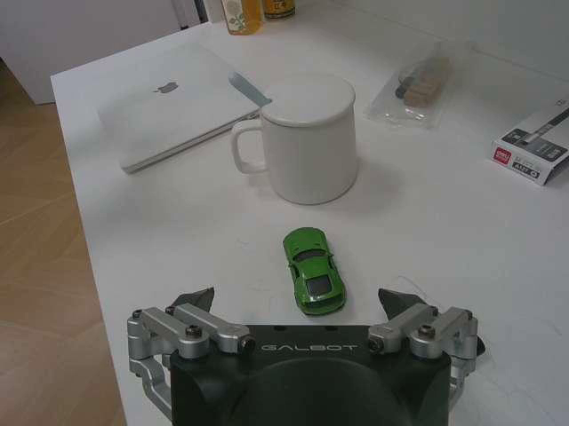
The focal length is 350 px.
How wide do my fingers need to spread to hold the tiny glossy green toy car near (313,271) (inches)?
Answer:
1.4 inches
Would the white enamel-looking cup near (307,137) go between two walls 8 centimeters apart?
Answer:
No
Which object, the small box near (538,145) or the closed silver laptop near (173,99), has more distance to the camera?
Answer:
The closed silver laptop
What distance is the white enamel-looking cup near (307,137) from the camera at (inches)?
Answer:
11.4 inches
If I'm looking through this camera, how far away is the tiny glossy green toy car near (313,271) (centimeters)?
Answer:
26.7 centimeters
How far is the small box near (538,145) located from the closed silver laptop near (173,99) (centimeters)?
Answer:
45.0 centimeters
